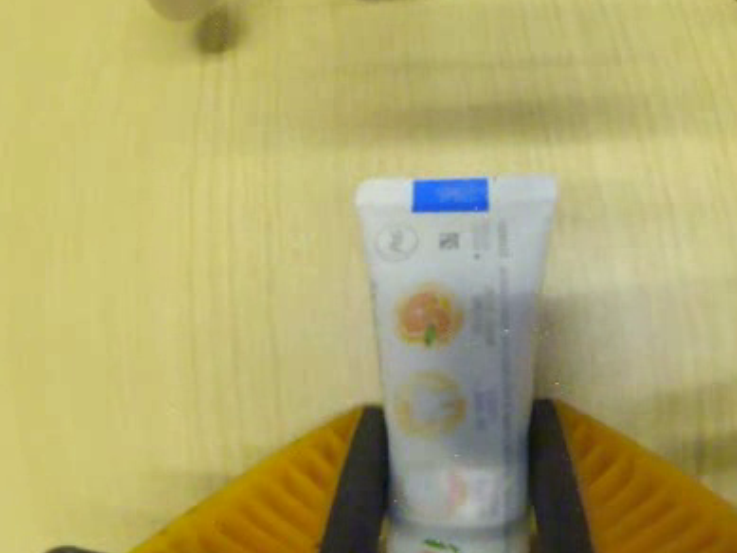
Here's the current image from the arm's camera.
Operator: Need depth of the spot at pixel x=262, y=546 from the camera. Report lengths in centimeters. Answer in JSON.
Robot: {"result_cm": 9.8}
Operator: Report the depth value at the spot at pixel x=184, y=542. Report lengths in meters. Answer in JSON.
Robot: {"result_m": 0.098}
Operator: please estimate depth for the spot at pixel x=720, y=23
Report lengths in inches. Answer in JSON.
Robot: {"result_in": 5.9}
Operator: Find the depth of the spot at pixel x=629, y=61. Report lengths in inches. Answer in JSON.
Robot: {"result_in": 6.1}
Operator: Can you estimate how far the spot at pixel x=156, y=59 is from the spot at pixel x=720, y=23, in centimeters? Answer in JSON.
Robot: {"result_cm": 18.4}
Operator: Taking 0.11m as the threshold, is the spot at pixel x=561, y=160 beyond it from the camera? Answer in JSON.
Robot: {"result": true}
